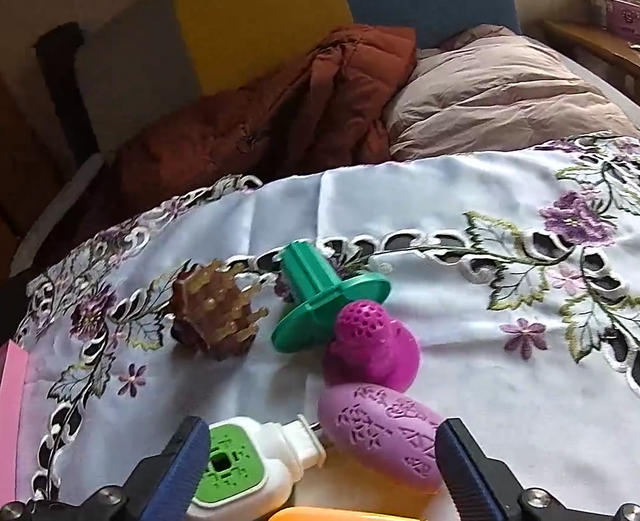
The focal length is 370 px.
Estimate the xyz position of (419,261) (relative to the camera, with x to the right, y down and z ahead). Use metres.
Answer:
(0.068, 0.000, 0.248)

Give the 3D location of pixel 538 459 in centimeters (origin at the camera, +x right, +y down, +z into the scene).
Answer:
(10.9, 9.3, 13.8)

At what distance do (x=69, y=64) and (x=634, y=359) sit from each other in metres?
1.331

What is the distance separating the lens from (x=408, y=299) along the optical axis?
0.229m

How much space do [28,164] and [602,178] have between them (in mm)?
1633

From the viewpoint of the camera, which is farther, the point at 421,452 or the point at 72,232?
the point at 72,232

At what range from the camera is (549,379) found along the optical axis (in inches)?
6.53

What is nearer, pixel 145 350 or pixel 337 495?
pixel 337 495

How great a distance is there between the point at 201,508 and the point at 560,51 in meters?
1.207

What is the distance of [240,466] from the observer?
13.9 cm

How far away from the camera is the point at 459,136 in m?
0.416

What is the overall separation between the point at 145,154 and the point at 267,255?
533mm

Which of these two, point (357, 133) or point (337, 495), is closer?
point (337, 495)

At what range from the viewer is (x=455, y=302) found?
219 mm

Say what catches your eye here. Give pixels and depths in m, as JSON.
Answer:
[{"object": "pale pillow", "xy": [502, 89], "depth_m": 0.407}, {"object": "purple oval case", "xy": [381, 439], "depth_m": 0.147}, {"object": "brown pegged brush", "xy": [215, 311], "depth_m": 0.209}, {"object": "magenta knob", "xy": [372, 350], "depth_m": 0.177}, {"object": "rust jacket", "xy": [276, 114], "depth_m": 0.567}]

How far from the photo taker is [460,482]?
8.3cm

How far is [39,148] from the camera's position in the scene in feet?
3.713

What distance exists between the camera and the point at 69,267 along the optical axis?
1.240 feet
